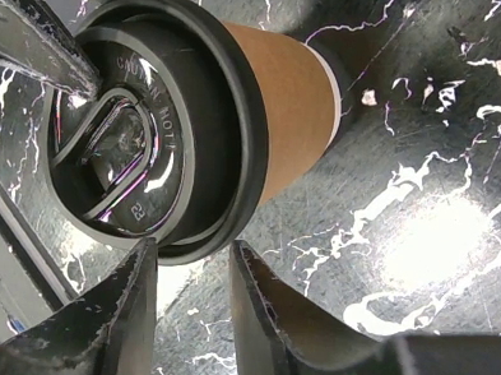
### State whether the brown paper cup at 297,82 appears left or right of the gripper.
right

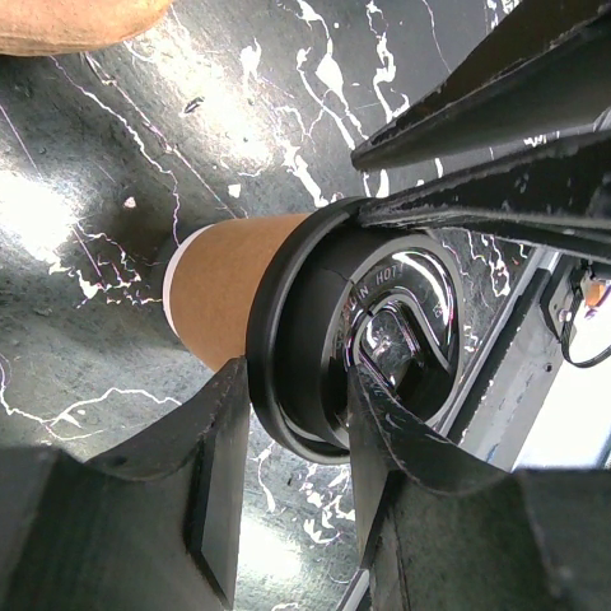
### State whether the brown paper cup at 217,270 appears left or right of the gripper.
left

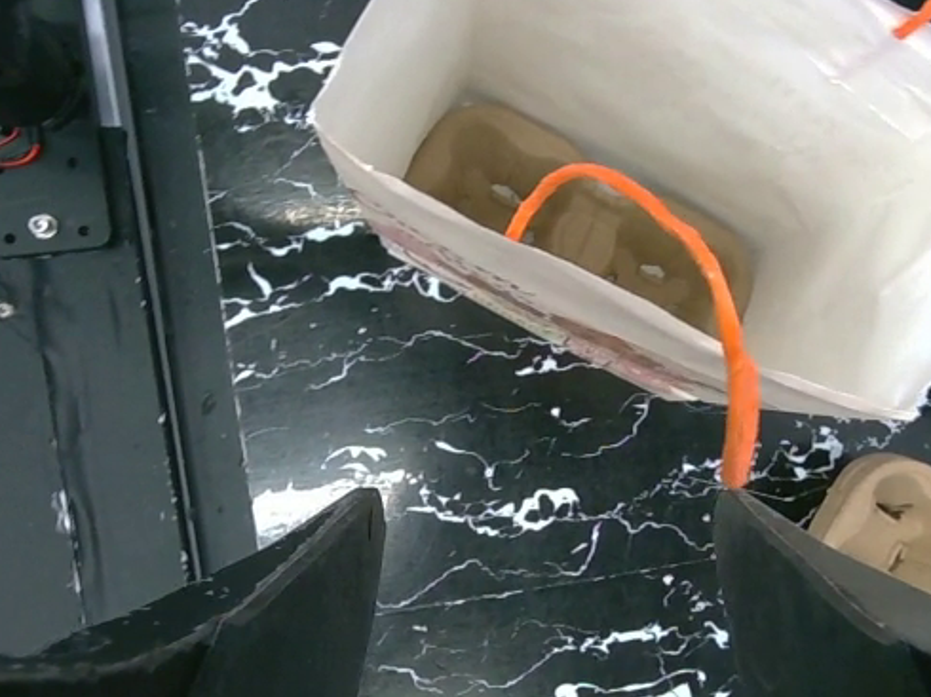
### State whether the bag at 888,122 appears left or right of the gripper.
right

